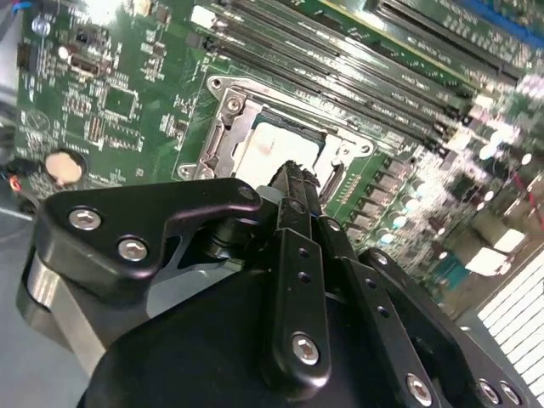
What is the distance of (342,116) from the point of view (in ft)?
0.624

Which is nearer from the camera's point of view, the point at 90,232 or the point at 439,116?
the point at 90,232

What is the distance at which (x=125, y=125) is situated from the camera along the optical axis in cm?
18.9

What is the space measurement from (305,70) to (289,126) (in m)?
0.030

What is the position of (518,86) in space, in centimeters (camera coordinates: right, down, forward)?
(13.8, -6.5, 18.6)

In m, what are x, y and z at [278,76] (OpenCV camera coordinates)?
(0.004, -0.066, 0.176)

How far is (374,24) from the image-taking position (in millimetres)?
167

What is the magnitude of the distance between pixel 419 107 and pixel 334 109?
0.157ft

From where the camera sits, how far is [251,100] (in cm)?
18.0

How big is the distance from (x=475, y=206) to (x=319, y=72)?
5.17 inches

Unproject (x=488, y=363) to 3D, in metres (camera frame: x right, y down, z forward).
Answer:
(0.056, 0.042, 0.086)

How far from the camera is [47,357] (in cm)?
15.0

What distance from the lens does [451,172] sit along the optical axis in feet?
0.695

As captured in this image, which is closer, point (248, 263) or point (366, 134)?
point (248, 263)

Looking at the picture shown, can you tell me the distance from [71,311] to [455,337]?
0.310ft

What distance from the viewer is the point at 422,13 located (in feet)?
0.533

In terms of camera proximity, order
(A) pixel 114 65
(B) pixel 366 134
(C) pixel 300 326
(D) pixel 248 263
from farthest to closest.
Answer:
(B) pixel 366 134 → (A) pixel 114 65 → (D) pixel 248 263 → (C) pixel 300 326

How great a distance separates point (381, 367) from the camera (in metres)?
0.068

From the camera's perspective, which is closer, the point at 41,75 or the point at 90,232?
the point at 90,232

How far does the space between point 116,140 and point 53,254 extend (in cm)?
14.4

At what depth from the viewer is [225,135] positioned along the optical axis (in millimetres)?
188

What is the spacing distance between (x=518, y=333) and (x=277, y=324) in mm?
203

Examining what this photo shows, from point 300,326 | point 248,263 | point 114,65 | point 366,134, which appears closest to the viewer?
point 300,326
